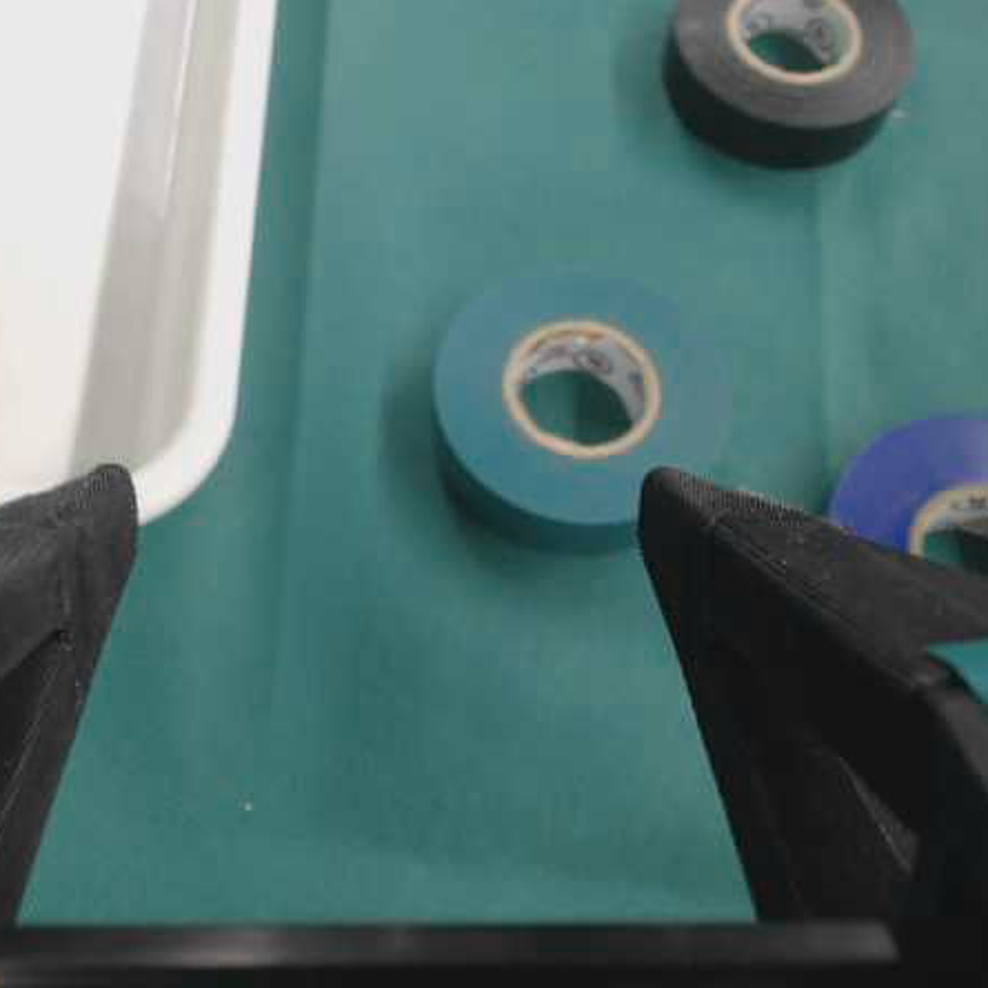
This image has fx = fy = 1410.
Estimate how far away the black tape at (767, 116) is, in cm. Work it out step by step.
Physical size ≈ 6.4 cm
Edge pixels: (674, 28), (904, 85)
Size in pixels = sqrt((904 - 674)^2 + (85 - 28)^2) = 237 px
Distance = focal length * physical size / size in pixels = 1410 * 6.4 / 237 = 38.1 cm
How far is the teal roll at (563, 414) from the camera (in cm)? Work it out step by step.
Physical size ≈ 6.9 cm
Edge pixels: (436, 414), (729, 414)
Size in pixels = 729 - 436 = 293 px
Distance = focal length * physical size / size in pixels = 1410 * 6.9 / 293 = 33.2 cm
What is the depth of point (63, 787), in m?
0.305
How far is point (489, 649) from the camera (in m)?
0.322
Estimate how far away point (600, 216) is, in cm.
37.8
